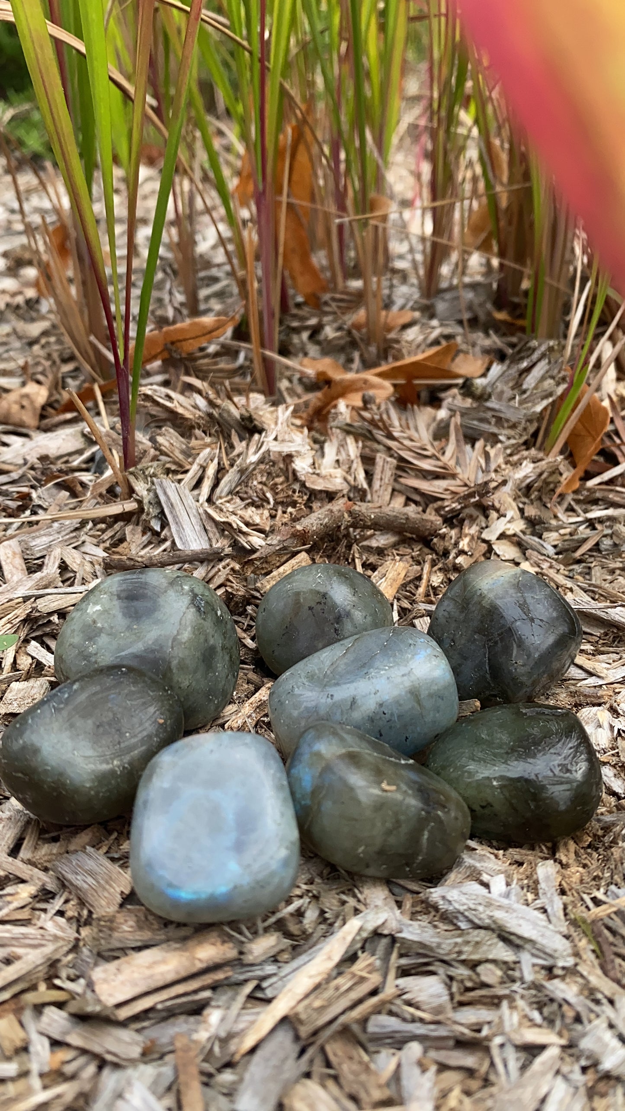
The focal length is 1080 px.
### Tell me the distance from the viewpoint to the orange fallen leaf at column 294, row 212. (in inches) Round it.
12in

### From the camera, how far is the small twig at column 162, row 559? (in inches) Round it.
9in

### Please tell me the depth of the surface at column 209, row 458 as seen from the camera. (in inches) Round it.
10in

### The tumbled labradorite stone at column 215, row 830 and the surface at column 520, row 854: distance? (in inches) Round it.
2in

